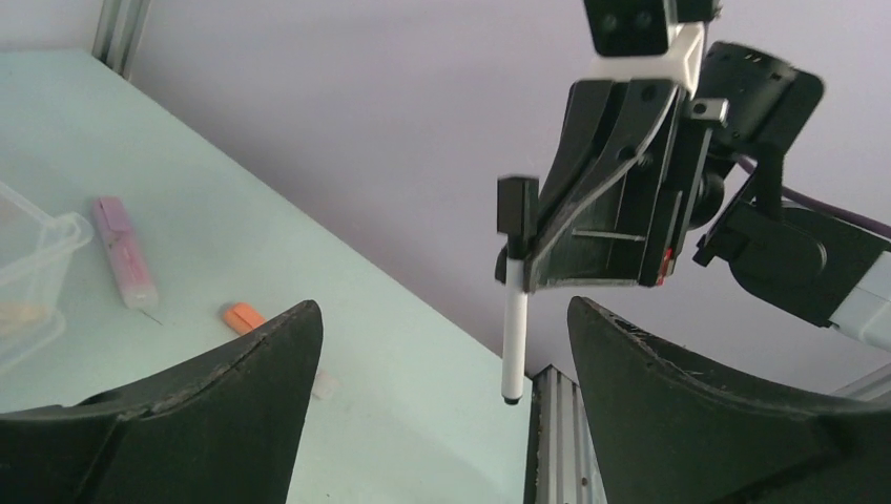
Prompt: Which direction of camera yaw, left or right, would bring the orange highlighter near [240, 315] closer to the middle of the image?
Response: left

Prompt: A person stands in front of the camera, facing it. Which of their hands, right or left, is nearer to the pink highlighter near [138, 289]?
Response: right

